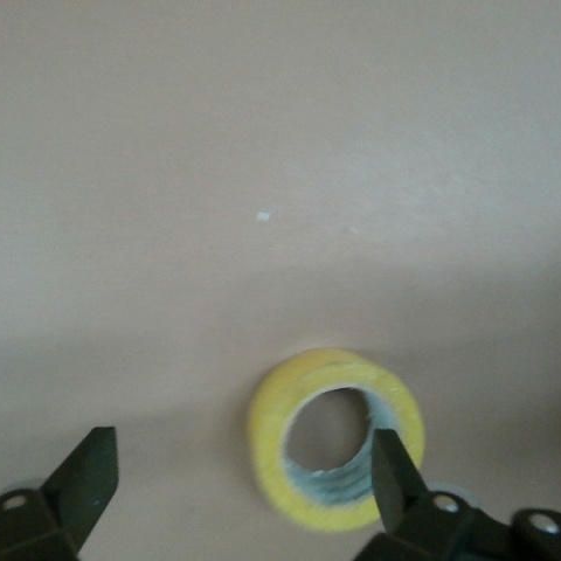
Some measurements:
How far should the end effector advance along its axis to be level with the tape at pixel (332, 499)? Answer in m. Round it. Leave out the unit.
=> 0.13
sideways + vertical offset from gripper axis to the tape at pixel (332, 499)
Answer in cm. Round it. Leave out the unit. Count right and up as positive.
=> (5, -9)
